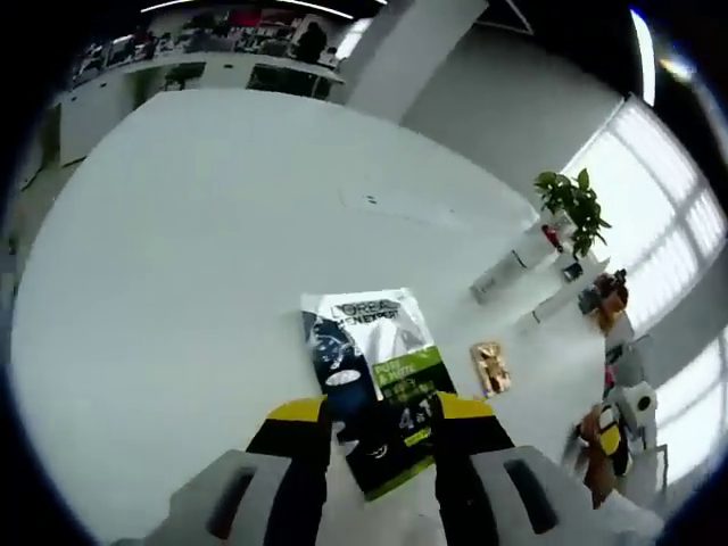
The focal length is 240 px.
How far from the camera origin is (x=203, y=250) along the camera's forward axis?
0.256m

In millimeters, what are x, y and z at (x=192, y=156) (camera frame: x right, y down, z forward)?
(-382, -271, 342)

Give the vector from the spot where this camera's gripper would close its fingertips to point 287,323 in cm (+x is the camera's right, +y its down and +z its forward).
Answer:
(-9.8, -0.7, 13.7)

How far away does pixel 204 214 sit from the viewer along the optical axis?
11.27 inches

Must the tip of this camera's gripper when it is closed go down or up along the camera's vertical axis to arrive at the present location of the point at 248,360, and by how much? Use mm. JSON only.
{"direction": "down", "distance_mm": 26}

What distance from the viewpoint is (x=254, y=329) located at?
238 mm

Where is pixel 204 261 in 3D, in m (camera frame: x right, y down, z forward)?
(-0.217, -0.031, 0.250)

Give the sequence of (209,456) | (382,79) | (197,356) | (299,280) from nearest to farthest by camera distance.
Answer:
(209,456) → (197,356) → (299,280) → (382,79)

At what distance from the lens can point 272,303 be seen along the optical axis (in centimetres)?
26.7

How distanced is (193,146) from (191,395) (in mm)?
520

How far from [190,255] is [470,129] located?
8.847 ft

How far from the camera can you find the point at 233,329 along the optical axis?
0.226 metres

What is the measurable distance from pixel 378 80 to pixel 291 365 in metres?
2.994

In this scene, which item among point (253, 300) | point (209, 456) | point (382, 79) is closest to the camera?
point (209, 456)

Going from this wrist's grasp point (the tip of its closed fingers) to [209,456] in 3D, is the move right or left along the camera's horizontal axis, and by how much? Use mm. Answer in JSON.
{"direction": "left", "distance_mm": 148}

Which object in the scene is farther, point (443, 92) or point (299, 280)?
point (443, 92)

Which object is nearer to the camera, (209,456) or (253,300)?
(209,456)

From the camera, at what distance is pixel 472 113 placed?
1905mm

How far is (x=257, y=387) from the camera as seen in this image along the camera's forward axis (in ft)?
0.671

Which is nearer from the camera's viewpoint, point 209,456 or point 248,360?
point 209,456

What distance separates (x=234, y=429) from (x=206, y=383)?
0.052 meters

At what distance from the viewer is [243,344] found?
223 millimetres

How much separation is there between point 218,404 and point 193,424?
0.037m

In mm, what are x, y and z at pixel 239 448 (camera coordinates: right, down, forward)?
(-125, 150, 158)

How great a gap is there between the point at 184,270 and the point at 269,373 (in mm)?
167

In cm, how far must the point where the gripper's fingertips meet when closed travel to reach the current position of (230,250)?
26.3

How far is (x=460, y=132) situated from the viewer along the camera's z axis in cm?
210.3
